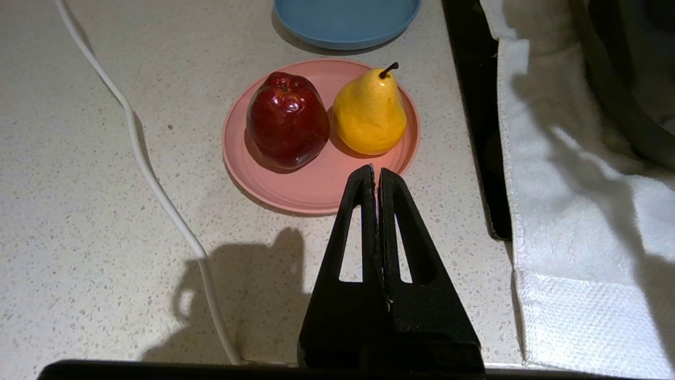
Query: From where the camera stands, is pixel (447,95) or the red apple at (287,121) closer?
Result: red apple at (287,121)
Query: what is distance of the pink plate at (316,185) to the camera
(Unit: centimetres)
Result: 33.2
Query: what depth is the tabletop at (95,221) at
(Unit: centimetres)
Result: 32.4
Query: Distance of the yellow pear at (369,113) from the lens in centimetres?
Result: 31.2
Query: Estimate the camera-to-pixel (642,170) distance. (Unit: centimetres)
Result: 31.7
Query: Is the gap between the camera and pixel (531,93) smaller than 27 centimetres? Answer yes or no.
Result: no
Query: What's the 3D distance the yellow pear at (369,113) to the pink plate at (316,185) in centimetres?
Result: 8.4
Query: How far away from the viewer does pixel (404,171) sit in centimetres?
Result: 31.1
